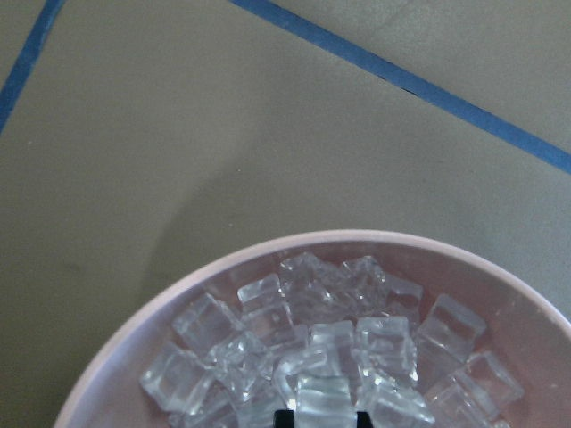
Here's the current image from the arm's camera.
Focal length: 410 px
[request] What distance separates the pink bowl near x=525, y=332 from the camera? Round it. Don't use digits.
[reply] Fifteen centimetres
